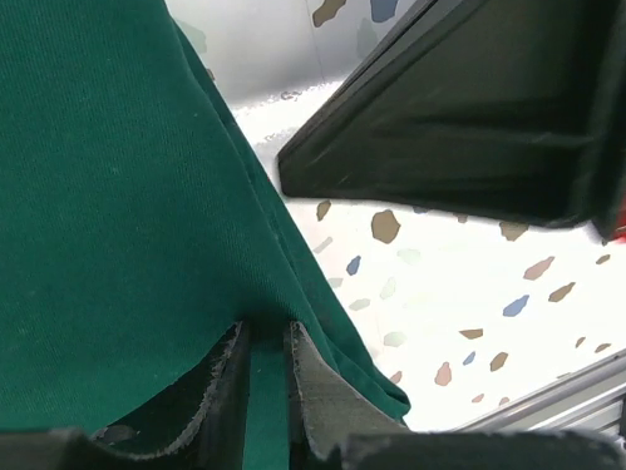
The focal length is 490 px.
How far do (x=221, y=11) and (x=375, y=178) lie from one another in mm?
88

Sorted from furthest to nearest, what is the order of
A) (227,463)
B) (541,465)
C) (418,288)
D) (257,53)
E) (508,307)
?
1. (508,307)
2. (418,288)
3. (257,53)
4. (227,463)
5. (541,465)

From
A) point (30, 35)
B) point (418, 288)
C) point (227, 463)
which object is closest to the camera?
point (227, 463)

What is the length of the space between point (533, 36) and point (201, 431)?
0.107 m

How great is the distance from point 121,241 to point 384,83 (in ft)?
0.261

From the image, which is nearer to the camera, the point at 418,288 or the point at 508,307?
the point at 418,288

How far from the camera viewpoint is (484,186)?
136mm

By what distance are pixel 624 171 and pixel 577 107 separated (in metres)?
0.018

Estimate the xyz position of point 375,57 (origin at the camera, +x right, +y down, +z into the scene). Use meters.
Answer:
(0.016, -0.047, 0.131)

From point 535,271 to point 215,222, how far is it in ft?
0.719

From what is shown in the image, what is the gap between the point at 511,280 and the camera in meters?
0.283

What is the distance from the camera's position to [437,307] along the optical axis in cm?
27.4

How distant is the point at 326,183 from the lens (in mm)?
142

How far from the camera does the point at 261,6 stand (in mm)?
177

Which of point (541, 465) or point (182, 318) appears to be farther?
point (182, 318)

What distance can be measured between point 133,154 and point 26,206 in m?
0.029

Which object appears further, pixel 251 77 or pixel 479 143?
pixel 251 77

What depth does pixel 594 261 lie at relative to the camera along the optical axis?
0.298 metres

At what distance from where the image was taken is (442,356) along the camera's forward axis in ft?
0.964

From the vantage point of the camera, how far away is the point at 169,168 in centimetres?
12.5

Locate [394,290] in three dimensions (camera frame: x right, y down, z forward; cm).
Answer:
(4.3, 2.9, 25.8)

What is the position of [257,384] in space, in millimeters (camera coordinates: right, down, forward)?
(-17, 45, 145)

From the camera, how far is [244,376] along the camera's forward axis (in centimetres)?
12.1
